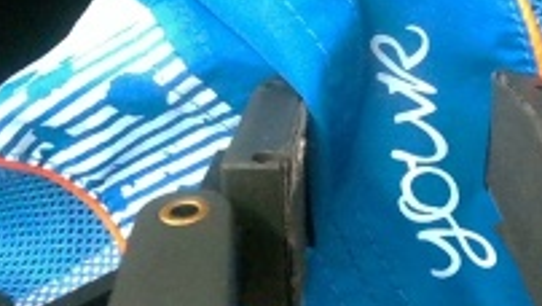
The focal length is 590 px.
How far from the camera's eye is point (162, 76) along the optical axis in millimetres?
125

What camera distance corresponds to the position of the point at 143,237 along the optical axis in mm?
67

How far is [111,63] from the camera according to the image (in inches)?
5.03

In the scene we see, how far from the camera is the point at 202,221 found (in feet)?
0.228

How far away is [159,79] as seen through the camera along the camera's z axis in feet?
0.410

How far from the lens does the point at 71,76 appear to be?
0.426 feet
